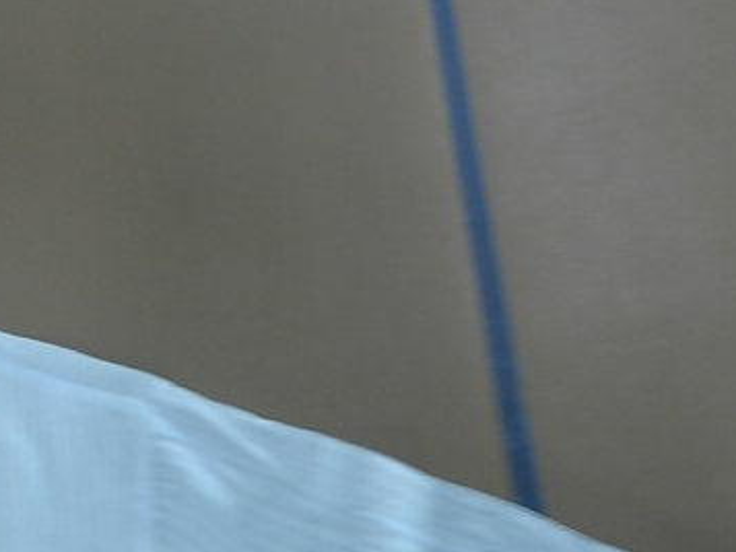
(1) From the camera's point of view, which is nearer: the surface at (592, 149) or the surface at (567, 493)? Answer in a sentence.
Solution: Of the surface at (592, 149) and the surface at (567, 493), the camera is closer to the surface at (567, 493).
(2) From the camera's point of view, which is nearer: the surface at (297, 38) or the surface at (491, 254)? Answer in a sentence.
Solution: Of the surface at (297, 38) and the surface at (491, 254), the camera is closer to the surface at (491, 254).
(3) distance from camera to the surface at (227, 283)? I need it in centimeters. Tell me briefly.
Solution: The surface at (227, 283) sits 39.1 cm from the camera.
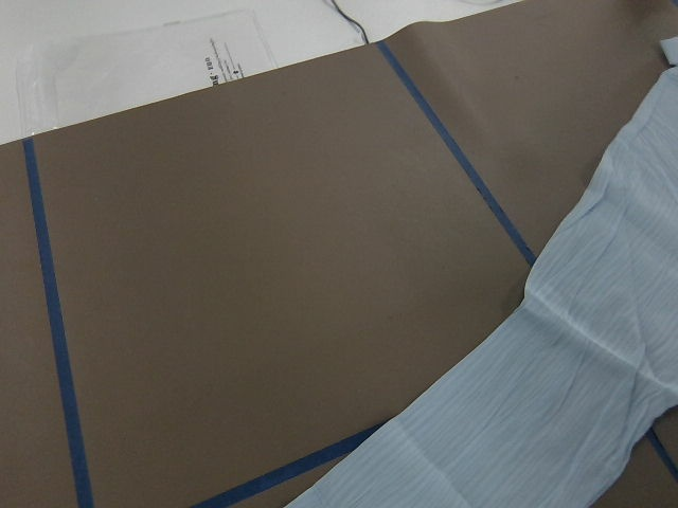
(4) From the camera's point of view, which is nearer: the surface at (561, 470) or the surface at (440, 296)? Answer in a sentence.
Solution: Of the surface at (561, 470) and the surface at (440, 296), the camera is closer to the surface at (561, 470).
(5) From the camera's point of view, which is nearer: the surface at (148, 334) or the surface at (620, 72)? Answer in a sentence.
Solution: Of the surface at (148, 334) and the surface at (620, 72), the camera is closer to the surface at (148, 334).
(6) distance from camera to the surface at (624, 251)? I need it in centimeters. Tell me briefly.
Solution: The surface at (624, 251) sits 45.4 cm from the camera.
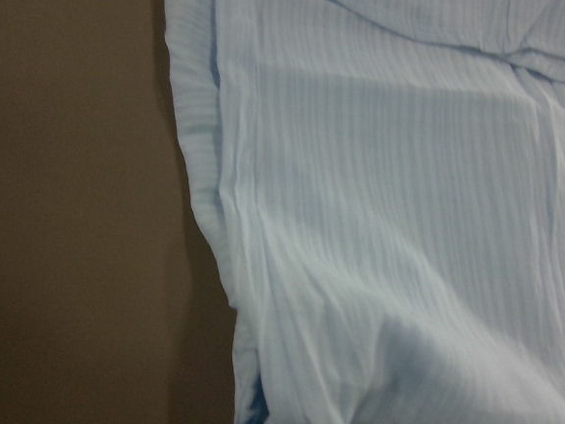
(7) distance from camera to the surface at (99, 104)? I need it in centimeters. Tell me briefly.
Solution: The surface at (99, 104) sits 19.7 cm from the camera.
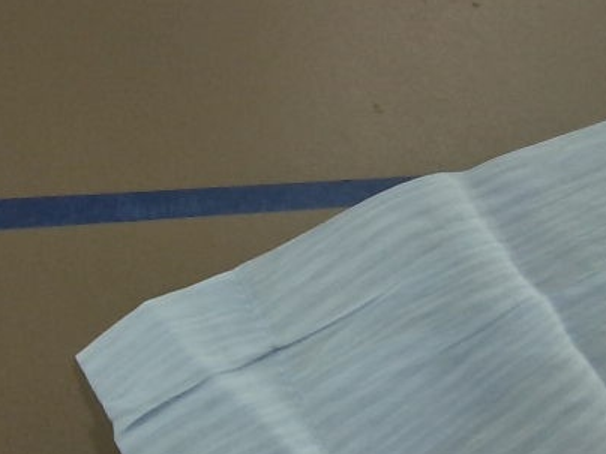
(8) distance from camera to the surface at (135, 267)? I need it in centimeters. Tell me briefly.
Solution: The surface at (135, 267) sits 19.2 cm from the camera.
